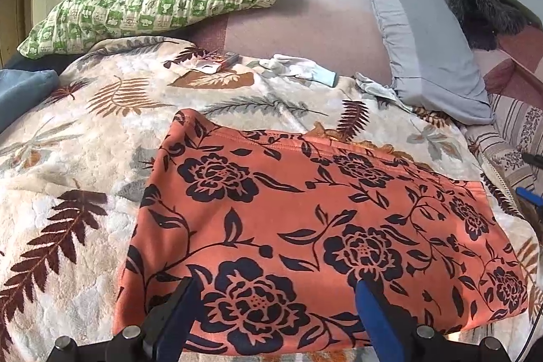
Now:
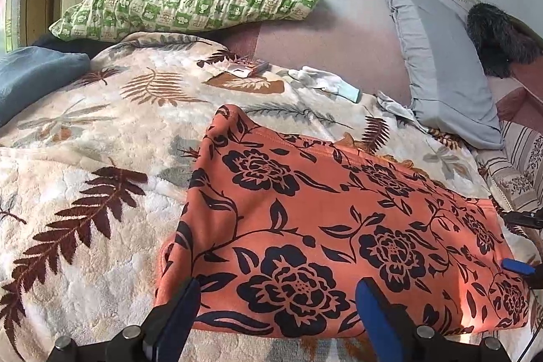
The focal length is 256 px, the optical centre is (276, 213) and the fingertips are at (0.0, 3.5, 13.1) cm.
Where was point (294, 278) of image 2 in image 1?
[249, 293]
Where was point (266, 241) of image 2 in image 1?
[220, 255]
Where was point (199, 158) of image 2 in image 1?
[153, 172]
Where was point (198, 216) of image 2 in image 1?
[148, 237]
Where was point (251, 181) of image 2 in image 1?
[204, 192]
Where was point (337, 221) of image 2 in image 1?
[300, 225]
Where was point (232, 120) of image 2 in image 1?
[188, 126]
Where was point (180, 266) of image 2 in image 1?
[131, 291]
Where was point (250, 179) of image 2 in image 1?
[203, 189]
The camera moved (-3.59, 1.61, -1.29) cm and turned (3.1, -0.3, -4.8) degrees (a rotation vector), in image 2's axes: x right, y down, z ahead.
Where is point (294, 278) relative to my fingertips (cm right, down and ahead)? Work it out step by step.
Match in image 1: (249, 293)
Lens distortion: small
With the camera's turn undone = (249, 293) rotated by (-3.1, 0.3, 4.8) degrees = (243, 306)
Parallax in x = 243 − 294 = -51 px
Pixels from centre = 243 − 276 = -33 px
Depth = (focal length × move right − pixels from centre × move ahead) / parallax = (256 × (-3.59) − (-33) × (-1.29)) / (-51) = (-919.04 − 42.57) / (-51) = -961.61 / (-51) = 18.9 cm
Right of the camera = (x − centre x) × depth / focal length = (294 − 276) × 18.9 / 256 = 1.3 cm
Down from the camera = (y − centre y) × depth / focal length = (278 − 213) × 18.9 / 256 = 4.8 cm
From the fingertips = (right, down, depth) − fingertips = (1.3, 4.8, 18.9) − (0.0, 3.5, 13.1) = (1.3, 1.3, 5.8) cm
If I closed now, would that point be between the fingertips? no
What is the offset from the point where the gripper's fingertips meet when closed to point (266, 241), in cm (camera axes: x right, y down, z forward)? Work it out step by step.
Match in image 1: (220, 255)
Lens distortion: small
With the camera's turn undone = (220, 255) rotated by (-3.1, 0.3, 4.8) degrees = (217, 264)
Parallax in x = 217 − 266 = -49 px
Pixels from centre = 217 − 276 = -59 px
Depth = (focal length × move right − pixels from centre × move ahead) / parallax = (256 × (-3.59) − (-59) × (-1.29)) / (-49) = (-919.04 − 76.11) / (-49) = -995.15 / (-49) = 20.3 cm
Right of the camera = (x − centre x) × depth / focal length = (266 − 276) × 20.3 / 256 = -0.8 cm
Down from the camera = (y − centre y) × depth / focal length = (241 − 213) × 20.3 / 256 = 2.2 cm
From the fingertips = (right, down, depth) − fingertips = (-0.8, 2.2, 20.3) − (0.0, 3.5, 13.1) = (-0.8, -1.3, 7.2) cm
If I closed now, would that point be between the fingertips? no
